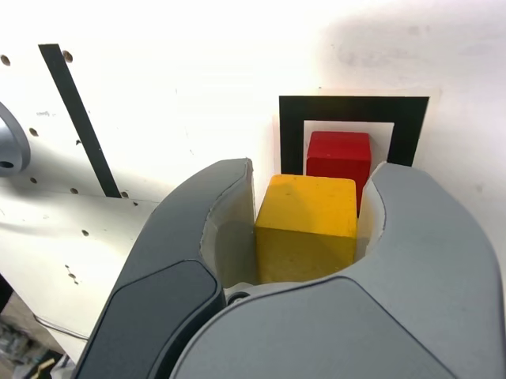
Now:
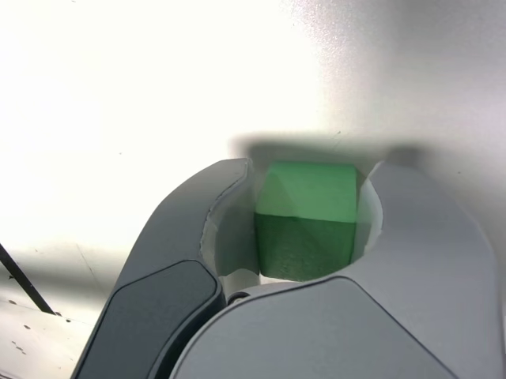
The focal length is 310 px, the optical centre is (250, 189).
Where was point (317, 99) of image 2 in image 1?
out of view
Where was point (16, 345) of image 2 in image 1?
[69, 271]
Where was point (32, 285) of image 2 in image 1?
[101, 149]
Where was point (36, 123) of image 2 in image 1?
out of view
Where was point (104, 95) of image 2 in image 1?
out of view
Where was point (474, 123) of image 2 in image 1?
out of view
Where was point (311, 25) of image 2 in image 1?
out of view
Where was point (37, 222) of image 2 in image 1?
[123, 20]
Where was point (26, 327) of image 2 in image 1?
[84, 232]
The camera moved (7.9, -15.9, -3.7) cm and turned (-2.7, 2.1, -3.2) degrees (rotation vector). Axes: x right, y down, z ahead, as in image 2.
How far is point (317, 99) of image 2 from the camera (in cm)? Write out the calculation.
In image 1: out of view, so can't triangulate
Estimated depth ≈ 12.8 cm
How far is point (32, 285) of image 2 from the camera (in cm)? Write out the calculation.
In image 1: (101, 149)
Lens distortion: small
Corrected for the turn = (101, 149) rotated by (2.7, -2.1, 3.2) degrees = (88, 124)
Shift in y = 124 - 285 = -161 px
Pixels from centre = 124 - 189 = -65 px
Depth = (focal length × move down - pixels from centre × move ahead) / shift = (310 × (-15.9) - (-65) × (-3.7)) / (-161) = (-4929 - 240.5) / (-161) = -5169.5 / (-161) = 32.1 cm
